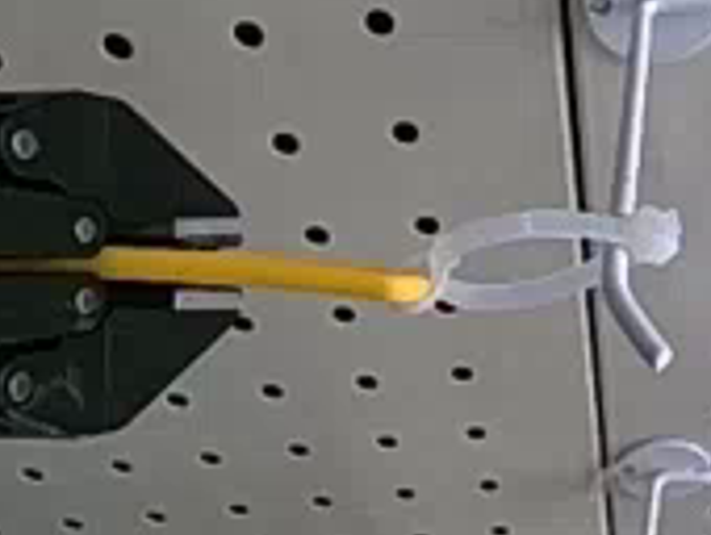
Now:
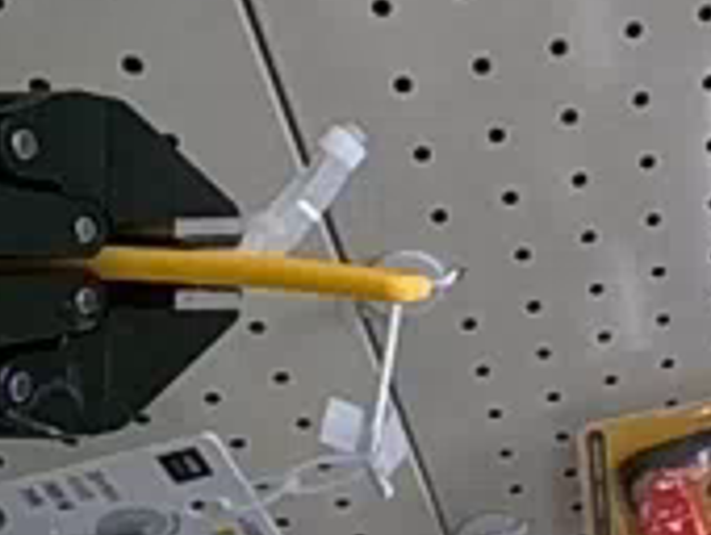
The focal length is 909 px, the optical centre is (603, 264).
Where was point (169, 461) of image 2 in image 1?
out of view
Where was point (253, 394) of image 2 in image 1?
out of view
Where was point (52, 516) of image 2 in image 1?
out of view
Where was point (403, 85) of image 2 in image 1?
out of view
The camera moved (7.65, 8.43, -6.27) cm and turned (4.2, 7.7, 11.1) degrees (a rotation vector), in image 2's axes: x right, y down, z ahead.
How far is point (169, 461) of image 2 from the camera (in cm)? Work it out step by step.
In image 1: out of view, so can't triangulate
Estimated depth ≈ 27.6 cm
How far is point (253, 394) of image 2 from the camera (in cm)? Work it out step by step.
In image 1: out of view, so can't triangulate
Estimated depth ≈ 38.2 cm
